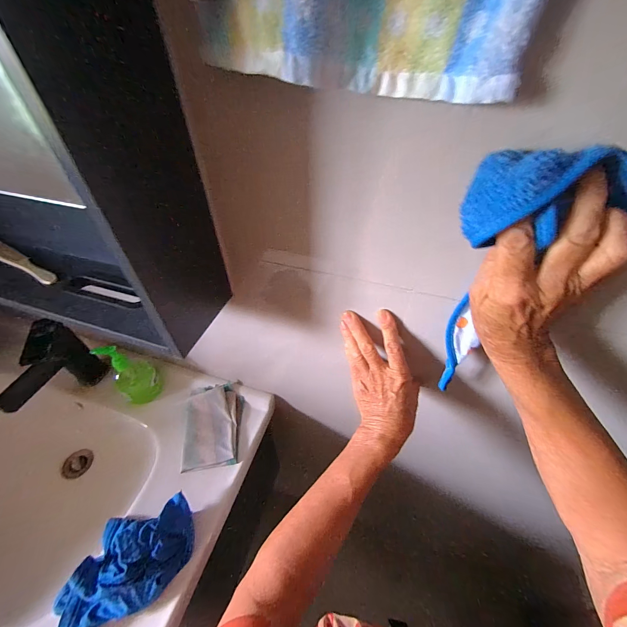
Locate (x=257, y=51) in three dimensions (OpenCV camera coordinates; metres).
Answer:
(-0.035, -0.160, 0.180)

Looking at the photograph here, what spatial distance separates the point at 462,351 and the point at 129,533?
1.633 feet

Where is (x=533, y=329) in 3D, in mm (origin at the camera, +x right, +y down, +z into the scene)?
(174, 13, 234)

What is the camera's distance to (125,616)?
1.253ft

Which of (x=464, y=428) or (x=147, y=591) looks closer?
(x=147, y=591)

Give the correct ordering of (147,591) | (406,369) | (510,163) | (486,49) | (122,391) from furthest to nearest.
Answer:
(122,391) → (147,591) → (406,369) → (510,163) → (486,49)

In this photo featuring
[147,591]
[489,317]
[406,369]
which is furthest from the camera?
[147,591]

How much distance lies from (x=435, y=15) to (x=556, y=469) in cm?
34.9

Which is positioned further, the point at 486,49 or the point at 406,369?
the point at 406,369

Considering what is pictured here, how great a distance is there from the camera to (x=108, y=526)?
17.98 inches

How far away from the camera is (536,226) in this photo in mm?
192

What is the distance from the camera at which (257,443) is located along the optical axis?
0.563 m

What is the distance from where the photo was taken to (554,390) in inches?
9.84

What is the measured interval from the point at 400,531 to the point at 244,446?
407mm

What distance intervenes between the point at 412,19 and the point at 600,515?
1.261ft

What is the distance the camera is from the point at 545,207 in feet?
0.600

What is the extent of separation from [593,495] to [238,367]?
1.763ft

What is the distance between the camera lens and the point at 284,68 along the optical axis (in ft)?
0.584

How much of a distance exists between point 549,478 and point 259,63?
40.1cm

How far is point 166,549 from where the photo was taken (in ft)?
1.373

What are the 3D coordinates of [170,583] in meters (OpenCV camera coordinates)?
(-0.198, 0.374, 0.409)

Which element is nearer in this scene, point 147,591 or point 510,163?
point 510,163

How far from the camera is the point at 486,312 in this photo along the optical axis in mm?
240
